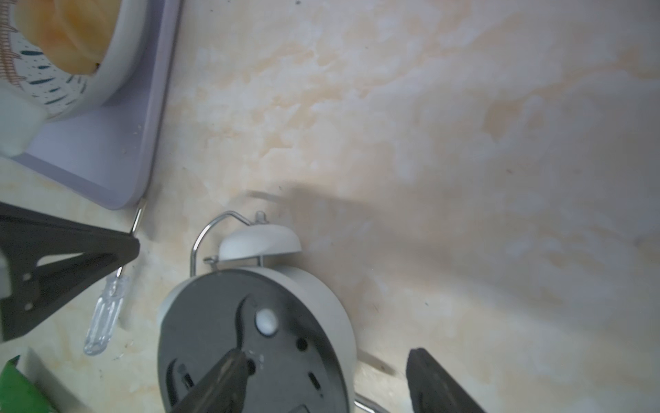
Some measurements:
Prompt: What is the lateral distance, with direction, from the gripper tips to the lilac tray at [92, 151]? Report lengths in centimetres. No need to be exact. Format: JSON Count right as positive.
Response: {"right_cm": -24}

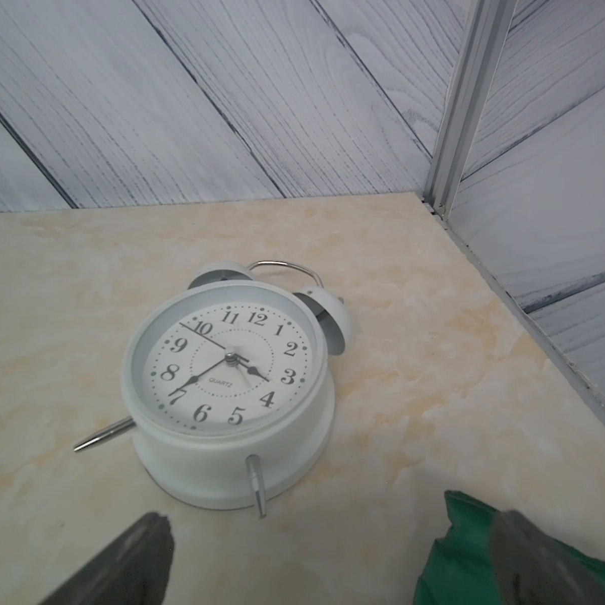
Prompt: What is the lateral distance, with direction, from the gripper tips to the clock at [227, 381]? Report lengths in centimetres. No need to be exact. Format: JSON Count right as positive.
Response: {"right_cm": -5}

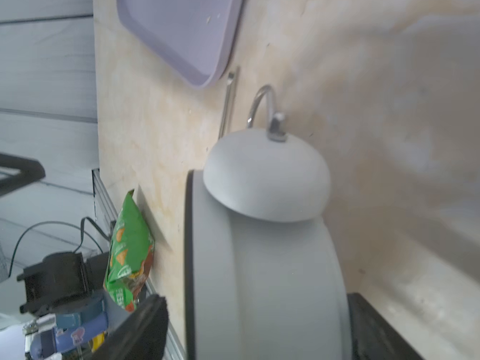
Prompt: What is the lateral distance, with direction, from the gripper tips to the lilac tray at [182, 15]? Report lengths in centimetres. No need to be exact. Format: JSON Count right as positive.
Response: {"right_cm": -7}

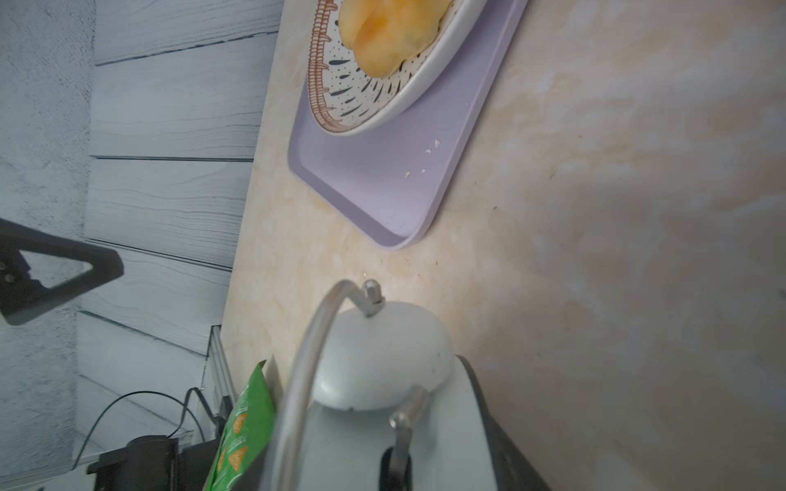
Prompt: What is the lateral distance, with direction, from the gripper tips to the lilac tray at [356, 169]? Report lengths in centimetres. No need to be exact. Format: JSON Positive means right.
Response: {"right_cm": -3}

